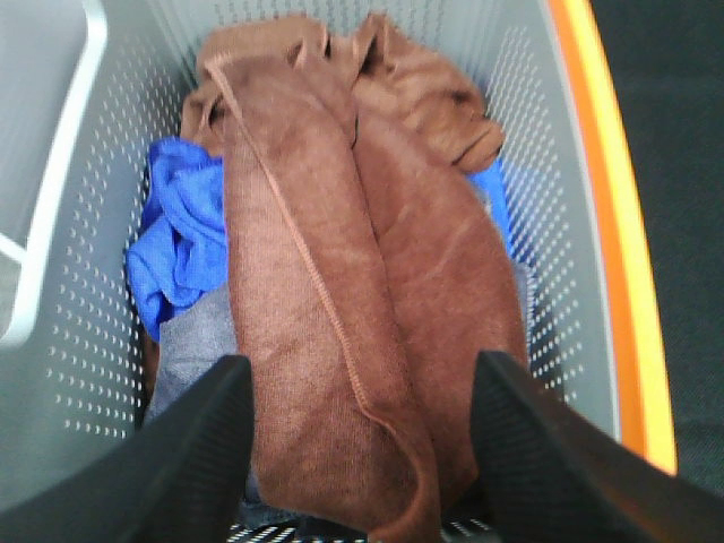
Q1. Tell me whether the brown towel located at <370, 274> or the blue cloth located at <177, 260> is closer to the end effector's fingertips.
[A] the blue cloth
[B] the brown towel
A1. B

